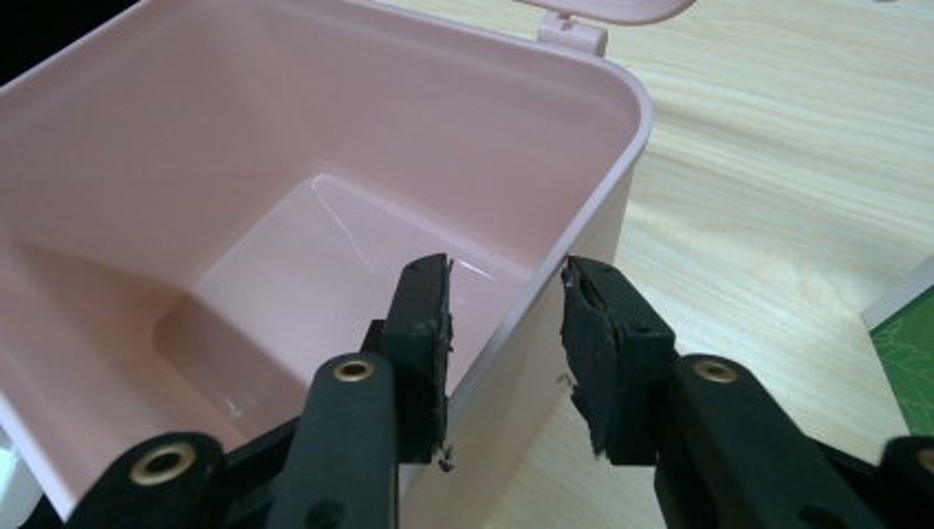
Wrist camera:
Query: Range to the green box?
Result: About 19.1 centimeters.
